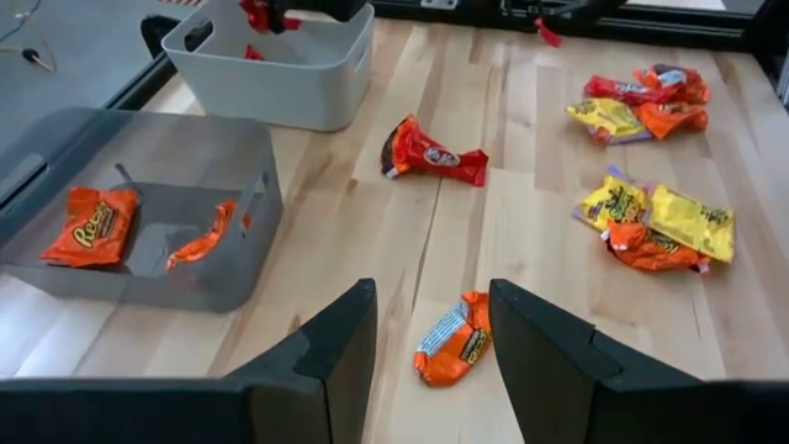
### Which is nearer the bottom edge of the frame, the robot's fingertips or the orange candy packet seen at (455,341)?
The orange candy packet seen at (455,341) is closer to the bottom edge than the robot's fingertips.

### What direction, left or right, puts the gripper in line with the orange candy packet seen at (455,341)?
Pretty sure it's right.

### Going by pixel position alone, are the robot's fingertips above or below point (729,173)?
In the picture, the robot's fingertips are below point (729,173).

